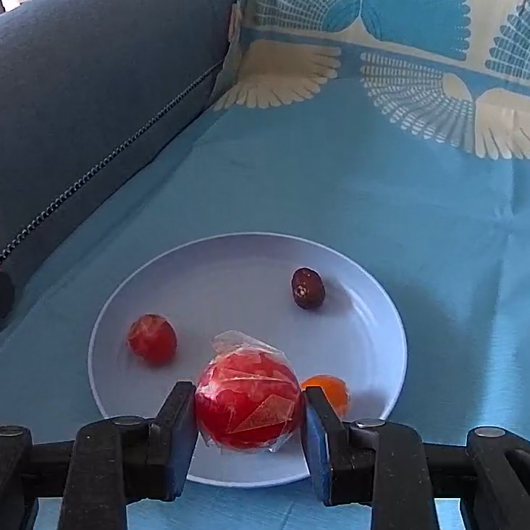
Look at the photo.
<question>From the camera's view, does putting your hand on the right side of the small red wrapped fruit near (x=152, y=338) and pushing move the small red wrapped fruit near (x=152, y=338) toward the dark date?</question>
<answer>no</answer>
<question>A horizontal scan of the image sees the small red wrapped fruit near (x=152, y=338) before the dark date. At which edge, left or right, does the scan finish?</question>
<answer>right</answer>
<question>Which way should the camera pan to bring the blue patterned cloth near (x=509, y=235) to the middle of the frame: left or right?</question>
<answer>right</answer>
